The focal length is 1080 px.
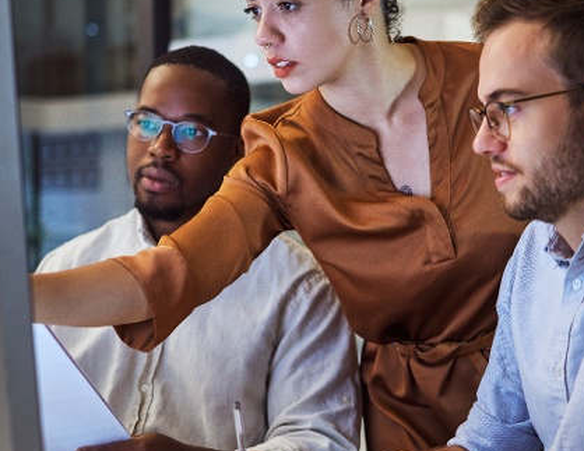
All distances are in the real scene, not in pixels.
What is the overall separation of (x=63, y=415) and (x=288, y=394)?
1.61 ft

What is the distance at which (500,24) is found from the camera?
1.50 m

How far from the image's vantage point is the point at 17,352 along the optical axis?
83 centimetres

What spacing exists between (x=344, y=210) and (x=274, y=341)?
0.99 ft

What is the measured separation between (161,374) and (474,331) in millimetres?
604

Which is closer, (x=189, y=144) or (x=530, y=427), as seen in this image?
(x=530, y=427)

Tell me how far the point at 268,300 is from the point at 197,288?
360mm

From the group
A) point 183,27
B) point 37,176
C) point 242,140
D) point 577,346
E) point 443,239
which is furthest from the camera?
point 37,176

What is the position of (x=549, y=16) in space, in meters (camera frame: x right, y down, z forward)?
(0.35, -0.28, 1.44)

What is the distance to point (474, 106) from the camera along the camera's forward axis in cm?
195

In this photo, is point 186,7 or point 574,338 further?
point 186,7

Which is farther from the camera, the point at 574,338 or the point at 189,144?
the point at 189,144

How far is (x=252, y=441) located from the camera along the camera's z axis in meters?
1.99

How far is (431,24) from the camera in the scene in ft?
10.8

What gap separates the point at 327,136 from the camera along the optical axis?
1.97 m

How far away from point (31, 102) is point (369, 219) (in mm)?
2912

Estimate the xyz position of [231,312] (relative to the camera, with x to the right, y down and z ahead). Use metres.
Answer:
(-0.11, 0.16, 2.04)

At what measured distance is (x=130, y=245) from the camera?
87.4 inches

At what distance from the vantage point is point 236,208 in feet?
5.98

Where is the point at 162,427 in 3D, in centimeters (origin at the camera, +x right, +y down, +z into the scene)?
(-24, 38, 204)

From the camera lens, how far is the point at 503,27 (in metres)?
1.49

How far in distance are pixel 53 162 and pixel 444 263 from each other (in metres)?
2.63

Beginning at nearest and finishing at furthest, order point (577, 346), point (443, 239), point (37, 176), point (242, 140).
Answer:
point (577, 346) → point (443, 239) → point (242, 140) → point (37, 176)
